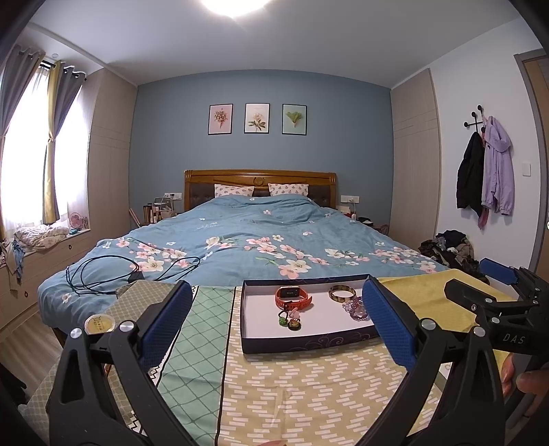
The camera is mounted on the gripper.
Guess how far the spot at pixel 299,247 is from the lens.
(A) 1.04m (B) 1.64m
(A)
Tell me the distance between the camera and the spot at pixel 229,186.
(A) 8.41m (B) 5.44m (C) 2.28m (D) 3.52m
(C)
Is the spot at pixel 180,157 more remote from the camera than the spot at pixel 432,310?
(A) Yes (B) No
(A)
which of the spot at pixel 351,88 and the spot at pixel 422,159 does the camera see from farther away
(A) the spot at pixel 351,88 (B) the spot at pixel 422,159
(A)
